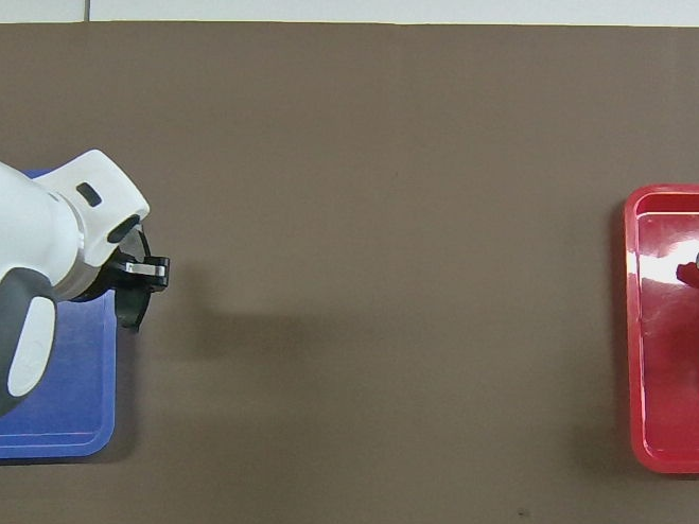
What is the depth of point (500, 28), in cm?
89.8
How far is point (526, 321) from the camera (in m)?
0.85
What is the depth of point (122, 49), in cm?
89.3
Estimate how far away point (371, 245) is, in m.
0.87
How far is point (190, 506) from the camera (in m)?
0.84
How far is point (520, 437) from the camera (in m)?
0.85
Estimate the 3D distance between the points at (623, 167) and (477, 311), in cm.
25.2
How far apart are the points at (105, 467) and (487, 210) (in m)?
0.54
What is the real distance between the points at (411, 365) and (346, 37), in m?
0.41
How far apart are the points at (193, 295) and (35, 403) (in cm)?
21.9
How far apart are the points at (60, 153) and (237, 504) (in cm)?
47.3
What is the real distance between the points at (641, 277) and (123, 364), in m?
0.61
